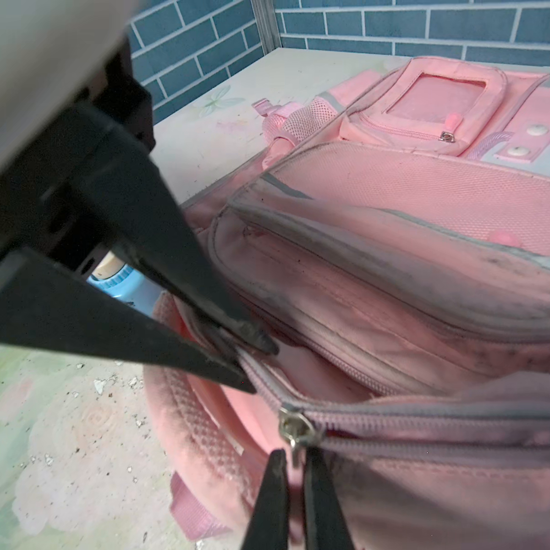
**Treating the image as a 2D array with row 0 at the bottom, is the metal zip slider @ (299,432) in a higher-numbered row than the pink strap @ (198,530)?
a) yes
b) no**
a

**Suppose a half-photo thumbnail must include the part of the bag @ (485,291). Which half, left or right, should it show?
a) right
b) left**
a

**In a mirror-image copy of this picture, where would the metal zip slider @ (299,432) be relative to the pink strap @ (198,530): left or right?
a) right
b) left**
b

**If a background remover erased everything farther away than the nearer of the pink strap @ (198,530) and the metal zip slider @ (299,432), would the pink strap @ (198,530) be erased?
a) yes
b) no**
a

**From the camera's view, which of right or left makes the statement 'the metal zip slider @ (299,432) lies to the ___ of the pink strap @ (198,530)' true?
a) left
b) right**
b

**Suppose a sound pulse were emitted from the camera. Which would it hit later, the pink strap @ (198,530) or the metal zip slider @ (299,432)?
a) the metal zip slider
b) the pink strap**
b

